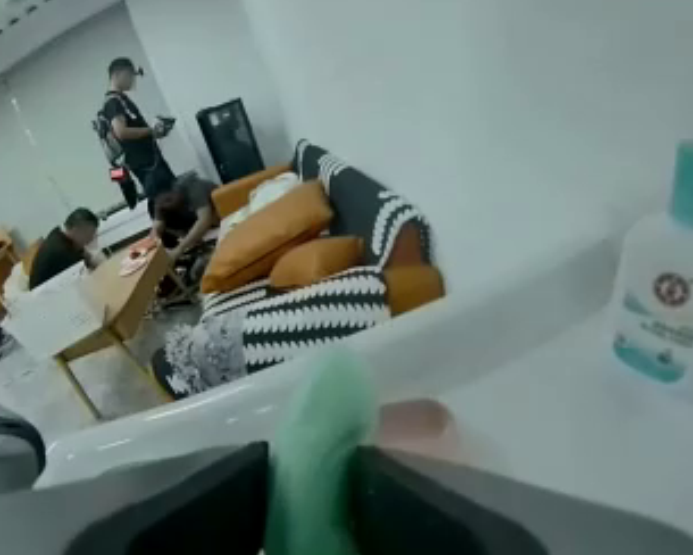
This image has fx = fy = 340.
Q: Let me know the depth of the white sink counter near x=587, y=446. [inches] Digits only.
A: 5.7
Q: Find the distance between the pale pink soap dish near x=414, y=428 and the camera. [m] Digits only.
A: 0.179
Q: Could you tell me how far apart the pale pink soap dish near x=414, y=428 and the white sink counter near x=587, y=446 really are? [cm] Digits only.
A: 9.1
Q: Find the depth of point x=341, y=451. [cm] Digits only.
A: 10.3
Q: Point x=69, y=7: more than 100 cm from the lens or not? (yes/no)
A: Yes
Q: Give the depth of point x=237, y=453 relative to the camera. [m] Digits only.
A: 0.094
